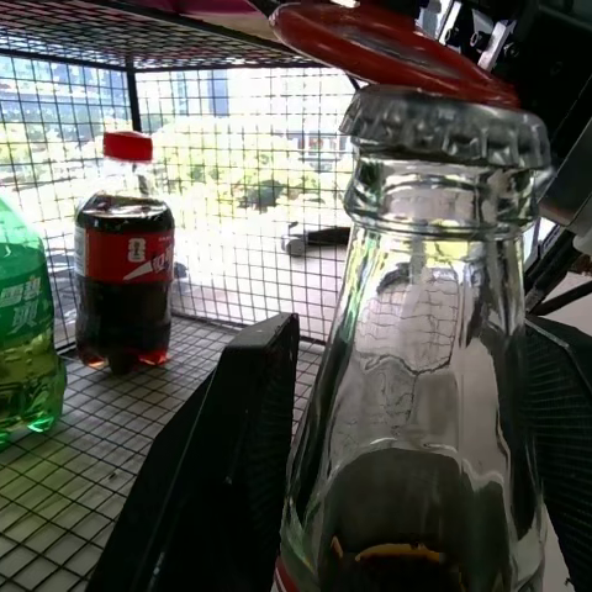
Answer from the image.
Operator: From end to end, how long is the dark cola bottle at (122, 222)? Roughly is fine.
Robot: Around 15 centimetres long.
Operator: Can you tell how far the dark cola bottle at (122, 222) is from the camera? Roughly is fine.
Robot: The depth is 29 centimetres.
